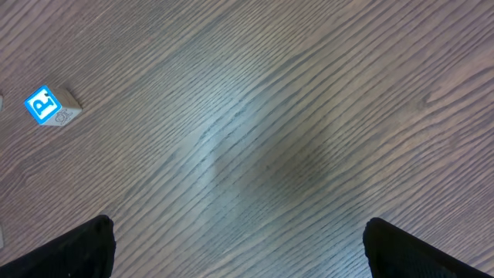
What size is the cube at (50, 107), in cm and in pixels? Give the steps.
Actual span: about 4.0 cm
Edge pixels: (36, 119), (68, 93)
Span in the image = sqrt((68 - 36)^2 + (119 - 93)^2) = 41 px
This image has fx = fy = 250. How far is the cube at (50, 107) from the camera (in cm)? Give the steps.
Depth = focal length * actual span / span in the image = 250 * 4.0 / 41 = 24.4 cm
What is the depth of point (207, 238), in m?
0.27
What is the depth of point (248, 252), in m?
0.27
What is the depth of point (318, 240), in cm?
26.6
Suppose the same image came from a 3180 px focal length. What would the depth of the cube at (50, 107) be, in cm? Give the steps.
Depth = focal length * actual span / span in the image = 3180 * 4.0 / 41 = 310.2 cm
